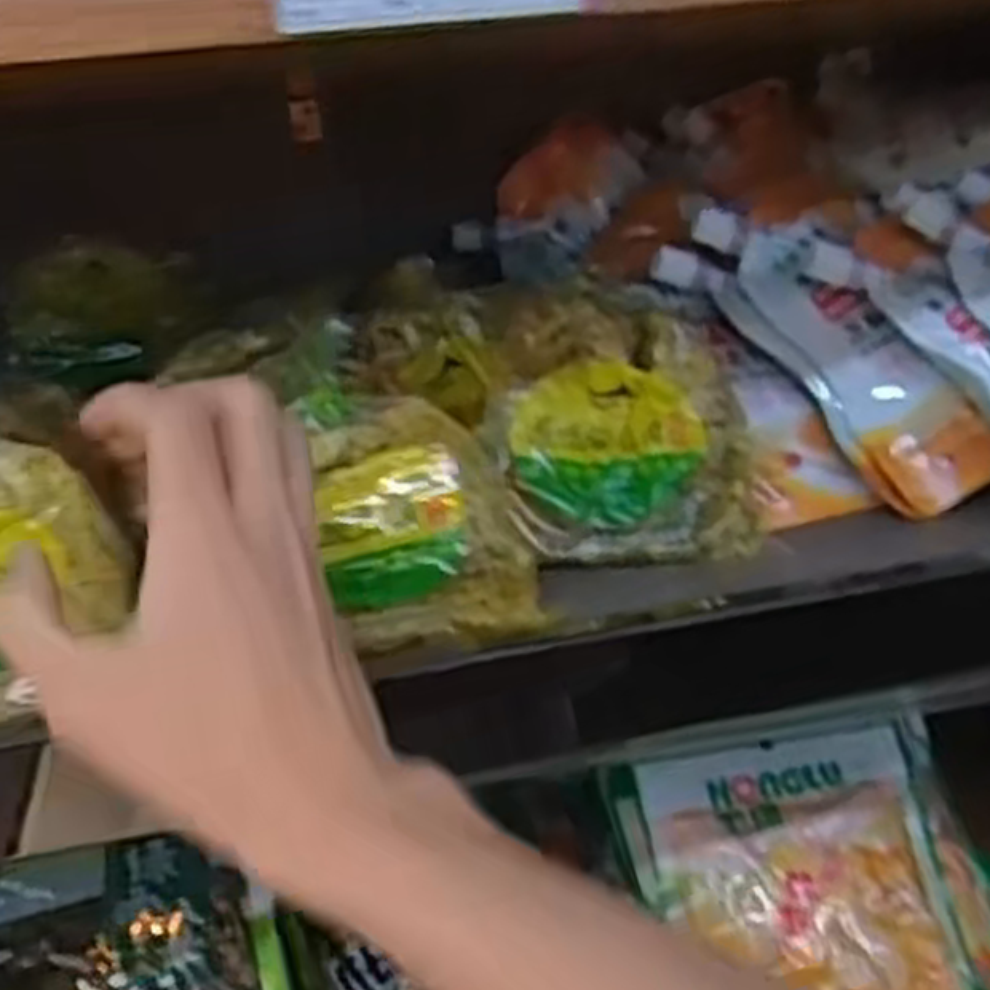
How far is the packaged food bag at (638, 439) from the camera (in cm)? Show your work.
Edge pixels: (479, 428), (748, 428)
Real size ≈ 11.9 cm
Size in the image = 748 - 479 = 269 px
Focal length ≈ 1270 px
Depth = focal length × real size / size in the image = 1270 × 11.9 / 269 = 56.2 cm
